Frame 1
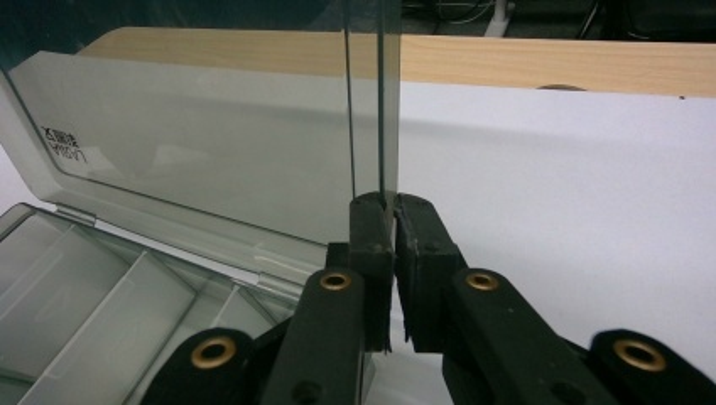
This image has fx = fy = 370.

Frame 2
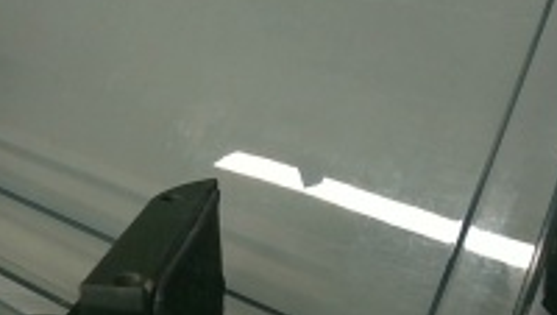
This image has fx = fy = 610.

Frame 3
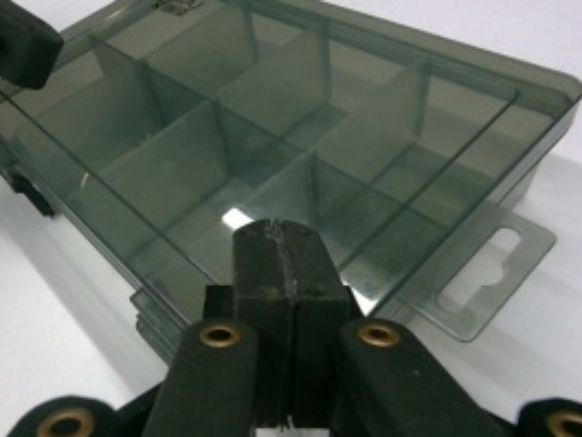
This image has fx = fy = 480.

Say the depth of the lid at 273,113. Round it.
20cm
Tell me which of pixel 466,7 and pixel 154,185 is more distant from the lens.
pixel 466,7
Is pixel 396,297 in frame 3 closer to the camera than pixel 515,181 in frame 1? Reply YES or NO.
YES
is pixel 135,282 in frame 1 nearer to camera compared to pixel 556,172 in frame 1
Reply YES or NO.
YES
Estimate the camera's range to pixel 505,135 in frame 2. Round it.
11cm
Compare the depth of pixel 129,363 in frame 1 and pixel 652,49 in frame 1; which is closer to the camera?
pixel 129,363 in frame 1
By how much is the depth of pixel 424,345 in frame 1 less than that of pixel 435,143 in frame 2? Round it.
4cm
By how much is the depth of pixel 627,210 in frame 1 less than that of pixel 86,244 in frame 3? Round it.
3cm
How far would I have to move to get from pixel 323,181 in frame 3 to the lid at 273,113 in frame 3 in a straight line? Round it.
6cm
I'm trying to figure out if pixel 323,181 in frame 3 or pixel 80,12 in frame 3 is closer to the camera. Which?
pixel 323,181 in frame 3
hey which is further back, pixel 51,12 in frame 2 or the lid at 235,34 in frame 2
pixel 51,12 in frame 2
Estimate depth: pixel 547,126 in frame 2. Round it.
11cm
